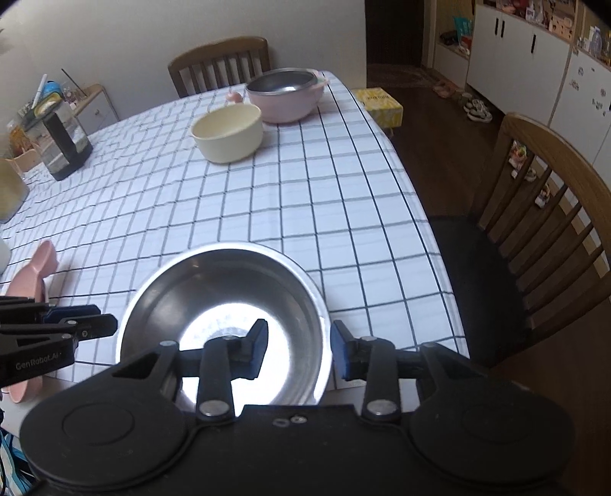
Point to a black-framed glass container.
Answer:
(64, 143)

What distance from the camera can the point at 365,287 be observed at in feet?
0.895

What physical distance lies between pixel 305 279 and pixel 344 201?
15.6 cm

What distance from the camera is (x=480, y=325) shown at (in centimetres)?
53.0

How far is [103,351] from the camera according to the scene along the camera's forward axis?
25.8 centimetres

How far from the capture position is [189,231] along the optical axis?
0.341 metres

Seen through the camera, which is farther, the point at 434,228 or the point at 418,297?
the point at 434,228

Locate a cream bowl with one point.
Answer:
[228, 132]

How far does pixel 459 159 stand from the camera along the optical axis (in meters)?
1.459

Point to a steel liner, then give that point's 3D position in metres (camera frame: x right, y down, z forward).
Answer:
[284,93], at (-0.024, -0.264, 0.393)

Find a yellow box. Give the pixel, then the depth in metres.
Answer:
[377, 102], 1.112 metres

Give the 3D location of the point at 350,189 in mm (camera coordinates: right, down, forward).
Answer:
(64, -91, 349)

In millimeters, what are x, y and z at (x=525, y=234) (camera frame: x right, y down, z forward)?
(554, -66, 536)

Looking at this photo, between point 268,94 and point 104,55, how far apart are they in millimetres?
1172

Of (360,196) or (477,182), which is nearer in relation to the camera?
(360,196)

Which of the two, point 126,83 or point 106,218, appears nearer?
point 106,218

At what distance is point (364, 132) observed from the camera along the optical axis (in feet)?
1.379

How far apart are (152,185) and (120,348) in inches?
11.94

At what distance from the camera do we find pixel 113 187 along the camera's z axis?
43.0 centimetres

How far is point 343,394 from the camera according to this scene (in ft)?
0.719

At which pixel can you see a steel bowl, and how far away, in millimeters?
(225, 324), 251 millimeters

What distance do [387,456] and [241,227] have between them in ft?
1.026
